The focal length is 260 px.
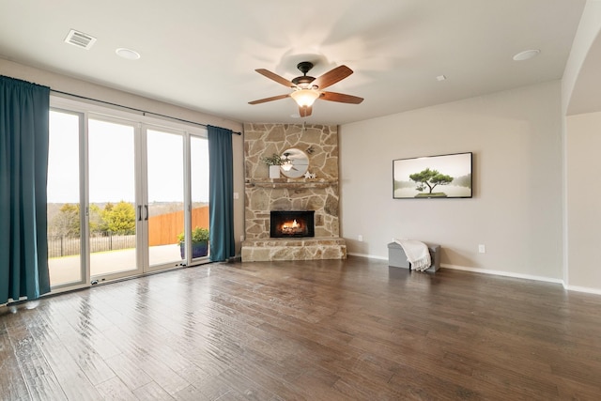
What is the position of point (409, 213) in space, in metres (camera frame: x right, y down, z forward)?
(2.07, 0.25, 5.01)

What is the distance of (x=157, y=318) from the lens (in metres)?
2.72

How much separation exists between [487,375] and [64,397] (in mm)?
2732

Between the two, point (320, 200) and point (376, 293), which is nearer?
point (376, 293)

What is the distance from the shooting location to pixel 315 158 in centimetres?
583

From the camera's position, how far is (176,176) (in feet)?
15.7

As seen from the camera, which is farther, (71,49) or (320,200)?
(320,200)

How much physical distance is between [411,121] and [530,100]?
167 cm

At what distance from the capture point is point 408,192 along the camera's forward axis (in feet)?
16.3

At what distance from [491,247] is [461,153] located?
1588 millimetres

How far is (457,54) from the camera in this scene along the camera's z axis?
301cm

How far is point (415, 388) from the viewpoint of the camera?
1.68 metres

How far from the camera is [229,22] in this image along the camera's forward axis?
2445 mm

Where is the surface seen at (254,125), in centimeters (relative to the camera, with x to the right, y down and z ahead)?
(-98, -162, 571)

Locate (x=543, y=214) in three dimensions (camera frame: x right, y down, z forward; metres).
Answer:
(3.52, 0.20, 3.83)

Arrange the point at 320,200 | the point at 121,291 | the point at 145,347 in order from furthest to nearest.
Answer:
1. the point at 320,200
2. the point at 121,291
3. the point at 145,347

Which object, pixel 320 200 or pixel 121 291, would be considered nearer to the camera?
pixel 121 291

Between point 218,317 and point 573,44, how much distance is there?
4661 mm

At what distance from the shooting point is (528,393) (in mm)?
1615

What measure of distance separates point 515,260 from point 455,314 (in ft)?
6.86

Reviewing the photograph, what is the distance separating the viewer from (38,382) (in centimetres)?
177

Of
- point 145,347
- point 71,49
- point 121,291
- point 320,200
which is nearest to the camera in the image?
point 145,347

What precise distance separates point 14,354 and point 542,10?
5.22 m
